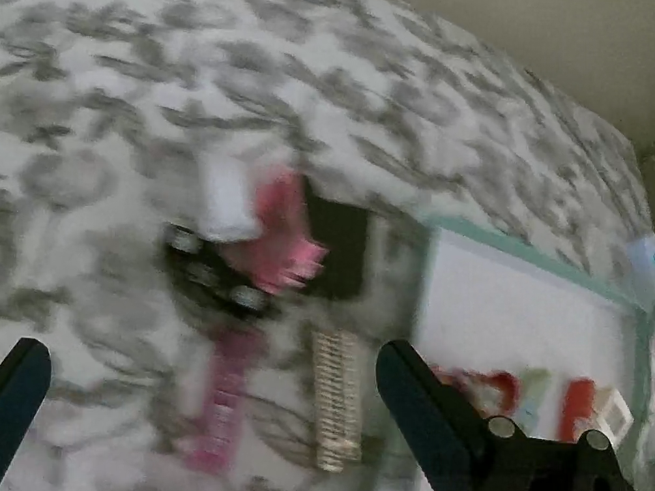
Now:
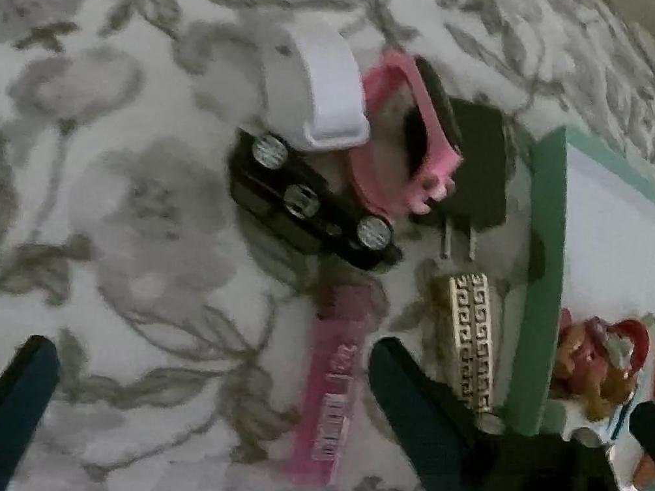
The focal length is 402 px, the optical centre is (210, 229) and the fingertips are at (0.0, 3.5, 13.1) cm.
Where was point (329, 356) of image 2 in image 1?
[221, 380]
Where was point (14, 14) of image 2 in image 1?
[24, 112]
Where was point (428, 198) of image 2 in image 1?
[298, 277]
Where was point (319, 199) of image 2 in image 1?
[216, 273]
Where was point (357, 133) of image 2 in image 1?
[244, 229]
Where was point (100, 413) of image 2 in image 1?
[62, 407]
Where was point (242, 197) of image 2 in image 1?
[166, 268]
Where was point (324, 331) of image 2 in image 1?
[219, 363]
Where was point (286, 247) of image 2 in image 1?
[196, 304]
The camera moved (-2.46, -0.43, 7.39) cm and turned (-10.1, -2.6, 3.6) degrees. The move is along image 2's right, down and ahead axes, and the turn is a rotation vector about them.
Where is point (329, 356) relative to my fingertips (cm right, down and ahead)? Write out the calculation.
Match in image 1: (221, 380)
Lens distortion: too large to triangulate
Depth by eye ≈ 13.5 cm
Right of the camera ≈ 4.3 cm
Down from the camera ≈ 4.6 cm
From the fingertips = (right, down, depth) - fingertips = (4.3, 4.6, 13.5) - (0.0, 3.5, 13.1) = (4.3, 1.1, 0.4) cm
Between the fingers? maybe
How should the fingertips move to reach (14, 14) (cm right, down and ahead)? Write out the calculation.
Match in image 1: (24, 112)
Lens distortion: too large to triangulate
Depth by eye ≈ 18.0 cm
Right of the camera ≈ -10.9 cm
Down from the camera ≈ -11.9 cm
From the fingertips = (right, down, depth) - fingertips = (-10.9, -11.9, 18.0) - (0.0, 3.5, 13.1) = (-10.9, -15.4, 4.9) cm
Between the fingers? no
